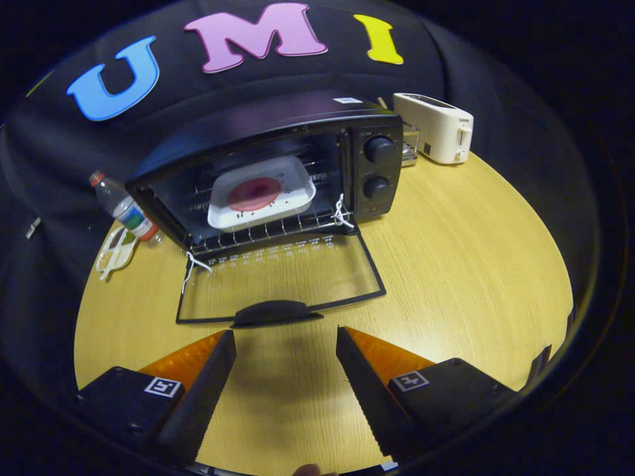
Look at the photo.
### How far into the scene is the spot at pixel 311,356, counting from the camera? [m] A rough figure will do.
~0.20 m

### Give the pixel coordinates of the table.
451,264

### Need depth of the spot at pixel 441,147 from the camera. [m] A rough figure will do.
~0.37 m

